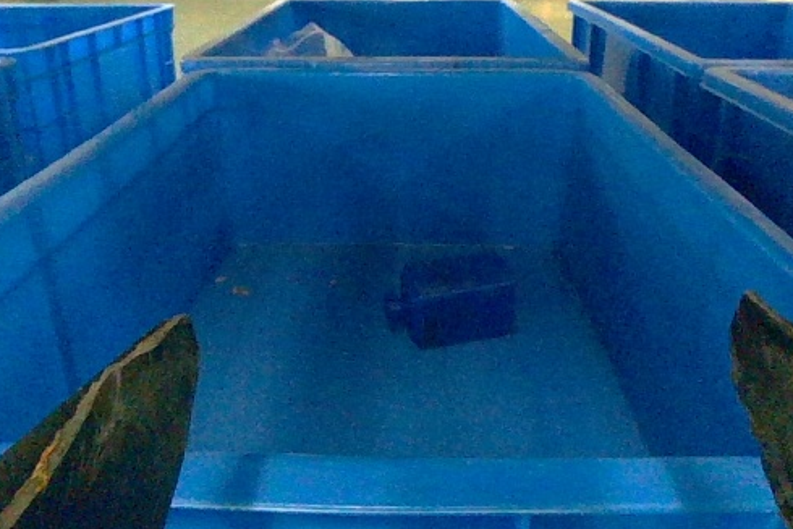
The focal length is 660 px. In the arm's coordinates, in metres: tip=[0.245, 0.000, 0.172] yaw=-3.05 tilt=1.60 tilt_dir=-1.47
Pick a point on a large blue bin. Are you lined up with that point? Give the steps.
Large blue bin: pixel (70, 230)
Spot straight below the gripper: below the image
Error right in the image ~ -0.167 m
Error up in the image ~ 0.183 m
Image right, in the arm's axes = (cos(yaw), sin(yaw)) = (cos(-3.05), sin(-3.05)) = (-0.996, -0.091)
Image up, in the arm's axes = (-sin(yaw), cos(yaw)) = (0.091, -0.996)
Move = error right * image right + error up * image up = -0.167 * (-0.996, -0.091) + 0.183 * (0.091, -0.996) = (0.183, -0.167) m
Goal = tip + move = (0.245, 0.000) + (0.183, -0.167) = (0.428, -0.167) m
Distance to move = sqrt(0.183**2 + (-0.167)**2) = 0.248 m
Lined up (within 0.02 m)? 0.248 >= 0.02, so no
